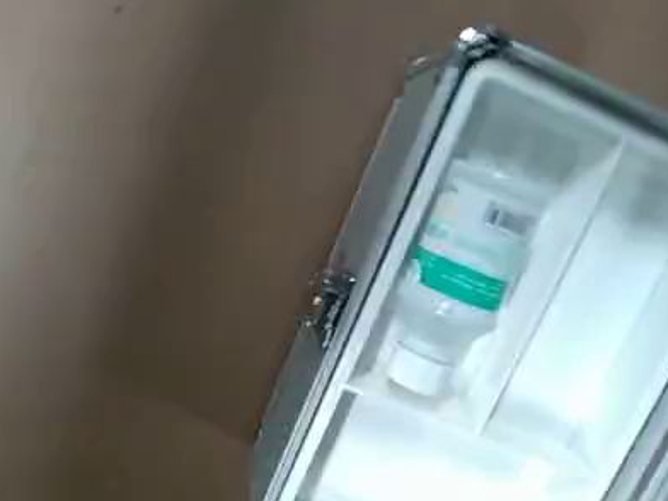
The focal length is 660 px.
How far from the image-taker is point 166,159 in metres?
0.37

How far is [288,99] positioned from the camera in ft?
1.23

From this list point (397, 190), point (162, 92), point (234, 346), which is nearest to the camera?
point (397, 190)

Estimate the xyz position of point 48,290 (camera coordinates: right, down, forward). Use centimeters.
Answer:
(-16.5, 2.3, 37.8)

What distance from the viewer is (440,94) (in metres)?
0.26

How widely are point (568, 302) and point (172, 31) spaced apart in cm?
24.7

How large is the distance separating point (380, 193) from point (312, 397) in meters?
0.10

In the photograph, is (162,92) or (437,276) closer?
(437,276)

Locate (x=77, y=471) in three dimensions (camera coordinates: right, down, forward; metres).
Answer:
(-0.160, 0.137, 0.396)

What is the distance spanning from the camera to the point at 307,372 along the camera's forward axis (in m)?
0.30

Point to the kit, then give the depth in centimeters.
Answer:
(544,367), 32.3 centimeters

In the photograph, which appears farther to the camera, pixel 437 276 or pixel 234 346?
pixel 234 346

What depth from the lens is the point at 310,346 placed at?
0.32m

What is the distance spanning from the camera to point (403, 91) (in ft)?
1.22

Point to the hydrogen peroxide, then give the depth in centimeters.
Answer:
(459,270), 26.7 centimeters

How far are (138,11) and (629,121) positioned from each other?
249 mm

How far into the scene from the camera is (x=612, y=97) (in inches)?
10.50

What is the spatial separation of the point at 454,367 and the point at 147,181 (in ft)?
0.66

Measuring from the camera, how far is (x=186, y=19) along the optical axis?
363 millimetres
